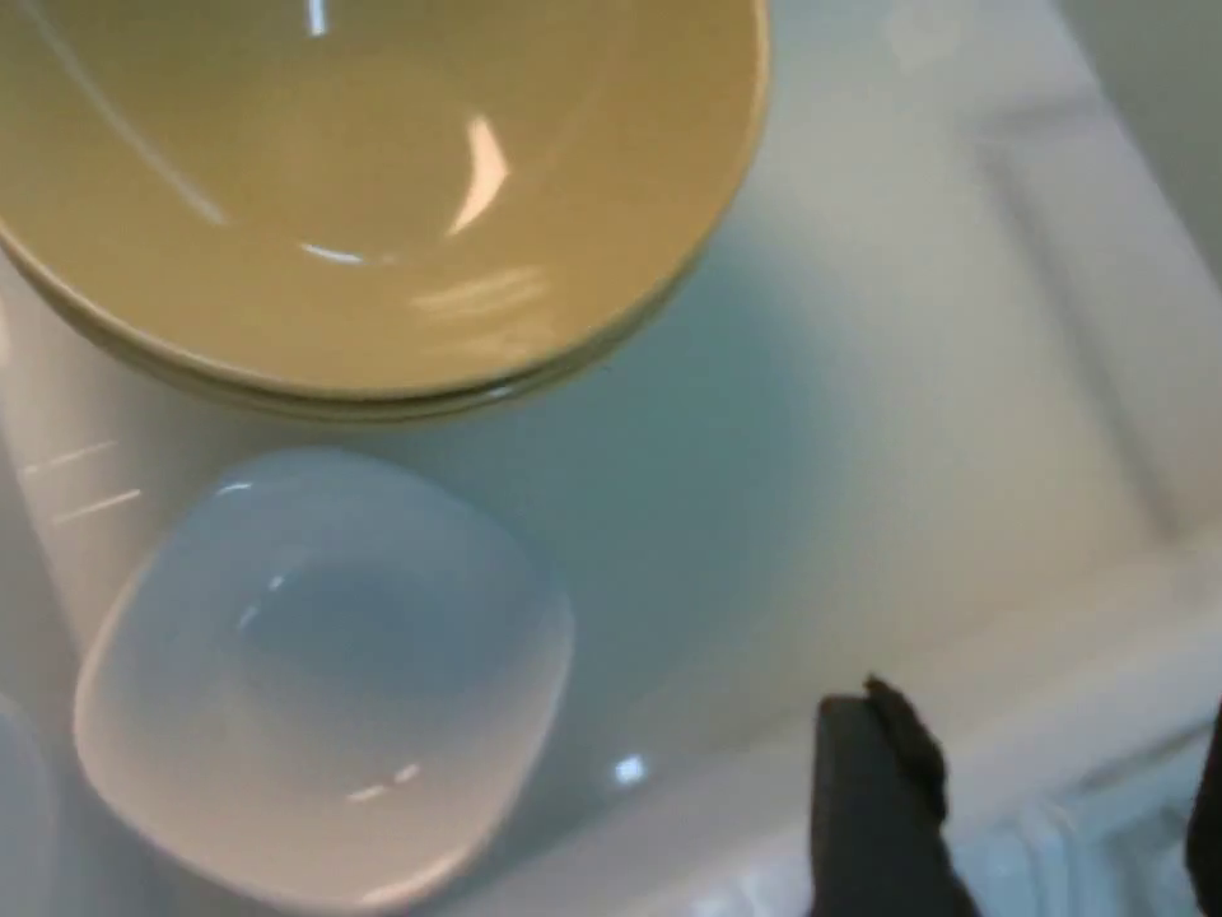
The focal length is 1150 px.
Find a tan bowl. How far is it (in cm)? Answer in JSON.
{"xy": [355, 205], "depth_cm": 36.9}
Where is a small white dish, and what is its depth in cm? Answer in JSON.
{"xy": [332, 653], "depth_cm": 33.0}
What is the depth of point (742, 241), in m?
0.421
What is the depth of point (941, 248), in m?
0.431
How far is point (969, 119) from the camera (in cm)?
45.1
